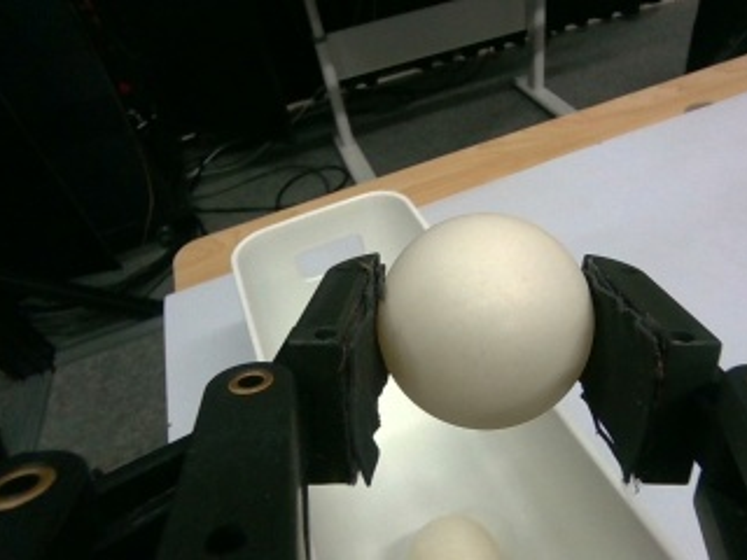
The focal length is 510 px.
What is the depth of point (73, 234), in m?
1.247
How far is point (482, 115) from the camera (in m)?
1.874
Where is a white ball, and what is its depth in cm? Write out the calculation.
Position in the image: (454, 537)
Opposite edges: (416, 537), (491, 537)
Size in the image = 491 - 416 = 75 px
Actual size ≈ 3.4 cm
Depth = focal length * actual size / size in the image = 510 * 3.4 / 75 = 23.1 cm
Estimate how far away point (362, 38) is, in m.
1.633
